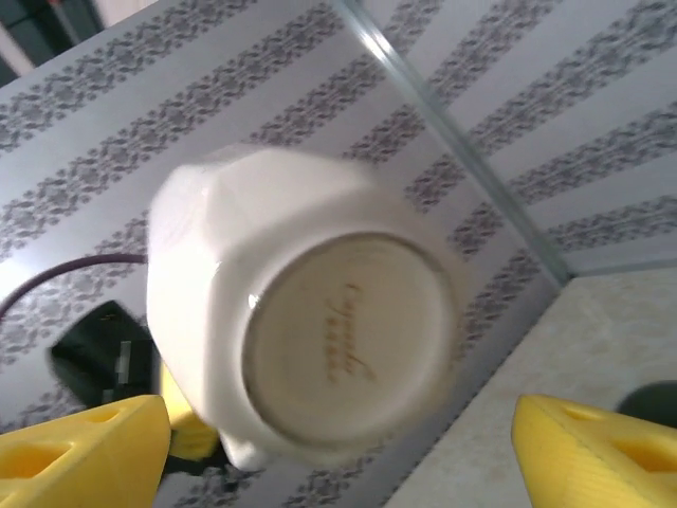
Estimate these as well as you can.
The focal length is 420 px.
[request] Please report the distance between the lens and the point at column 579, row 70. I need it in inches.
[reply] 24.3 in
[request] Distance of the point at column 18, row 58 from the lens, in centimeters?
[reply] 194.5 cm
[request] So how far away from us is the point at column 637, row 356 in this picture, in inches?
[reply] 22.4 in
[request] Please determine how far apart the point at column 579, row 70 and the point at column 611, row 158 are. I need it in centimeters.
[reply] 15.5 cm
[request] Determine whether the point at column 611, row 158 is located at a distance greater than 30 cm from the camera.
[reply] yes
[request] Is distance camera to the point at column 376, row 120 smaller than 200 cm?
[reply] yes
